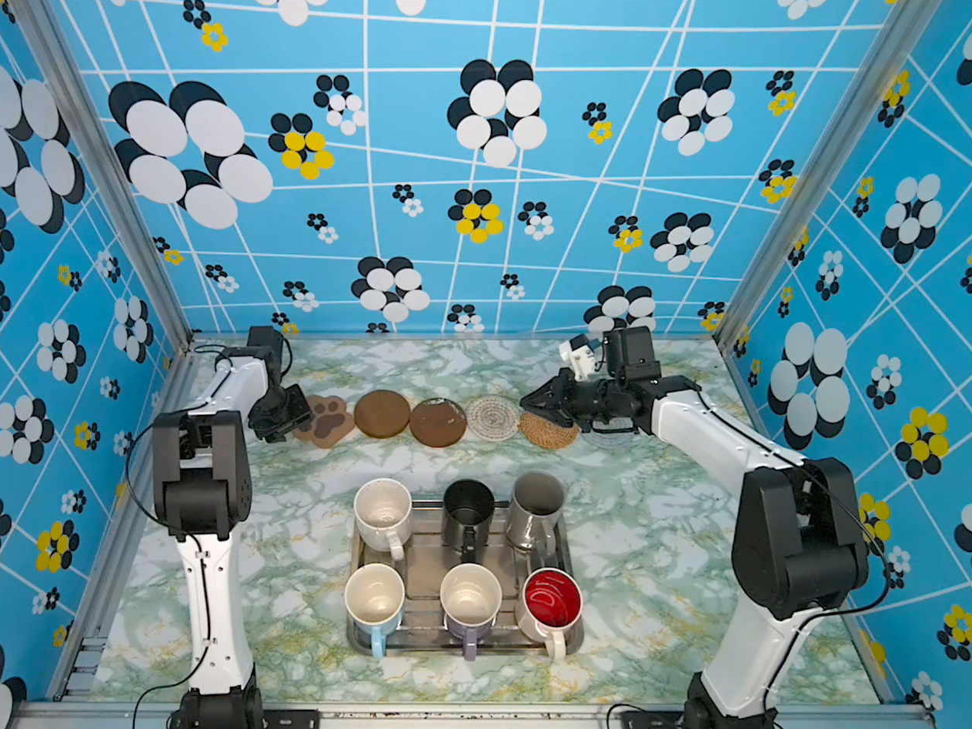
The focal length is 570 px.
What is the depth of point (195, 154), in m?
0.953
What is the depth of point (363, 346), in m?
1.224
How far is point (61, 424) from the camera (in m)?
0.872
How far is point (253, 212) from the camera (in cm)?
104.9
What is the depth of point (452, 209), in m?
1.042
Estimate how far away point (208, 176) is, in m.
0.984
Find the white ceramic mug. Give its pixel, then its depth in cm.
(384, 504), 93.9 cm
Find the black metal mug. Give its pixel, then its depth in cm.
(467, 509), 94.0 cm
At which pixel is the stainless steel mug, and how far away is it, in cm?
(536, 497), 88.0 cm
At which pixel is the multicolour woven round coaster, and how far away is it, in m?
(491, 418), 1.084 m
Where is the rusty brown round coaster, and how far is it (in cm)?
(435, 422), 108.5 cm
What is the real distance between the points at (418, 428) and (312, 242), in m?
0.413
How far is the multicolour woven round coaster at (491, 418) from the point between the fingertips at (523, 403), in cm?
16.3
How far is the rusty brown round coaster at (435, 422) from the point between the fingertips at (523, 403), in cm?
21.4
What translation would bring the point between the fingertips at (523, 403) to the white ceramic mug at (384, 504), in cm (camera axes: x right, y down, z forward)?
-22.9, 16.7, 1.1
